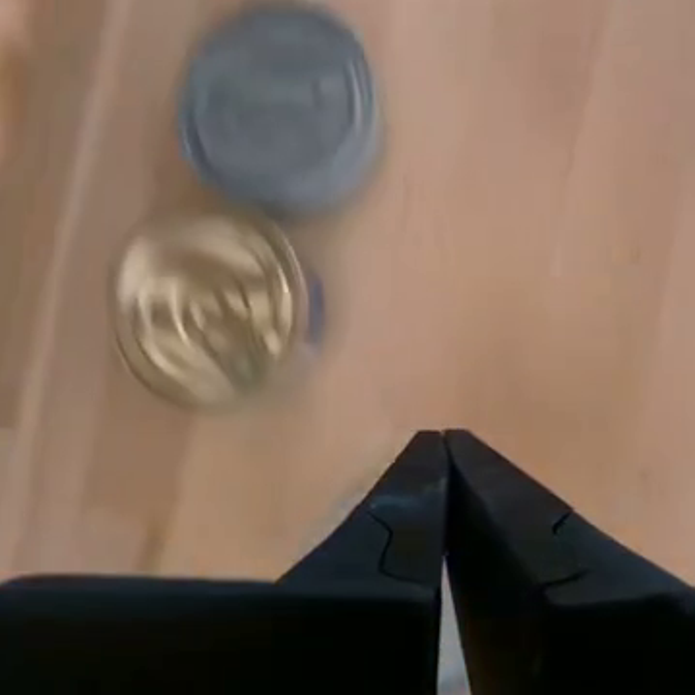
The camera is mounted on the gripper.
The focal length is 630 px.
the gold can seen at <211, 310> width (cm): 7.9
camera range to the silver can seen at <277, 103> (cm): 25.9
